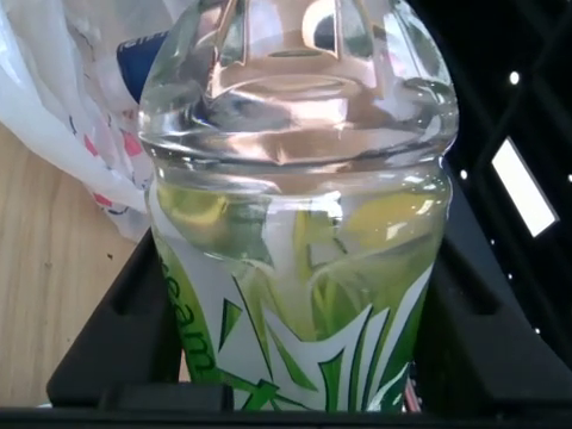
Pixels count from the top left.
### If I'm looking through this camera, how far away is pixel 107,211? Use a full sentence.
The camera is separated from pixel 107,211 by 262 mm.

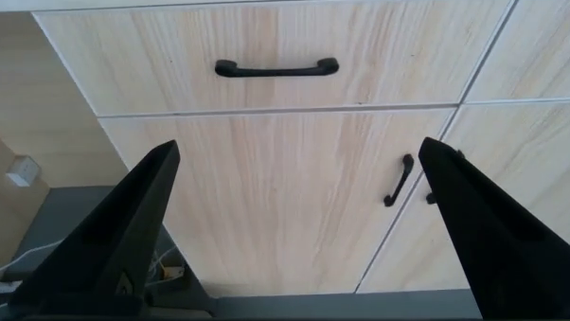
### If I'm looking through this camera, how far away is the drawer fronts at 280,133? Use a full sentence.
The camera is separated from the drawer fronts at 280,133 by 426 mm.

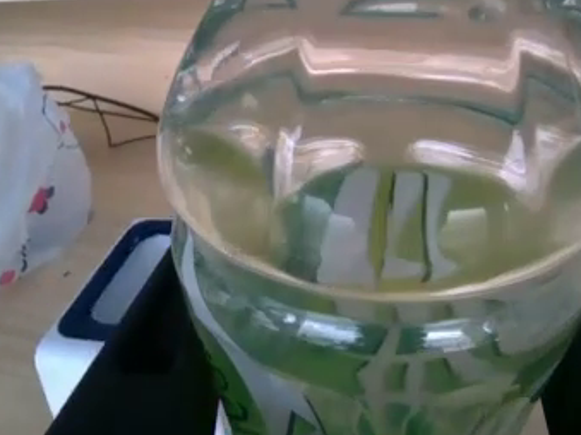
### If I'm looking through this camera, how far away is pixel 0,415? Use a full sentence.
The camera is separated from pixel 0,415 by 319 mm.

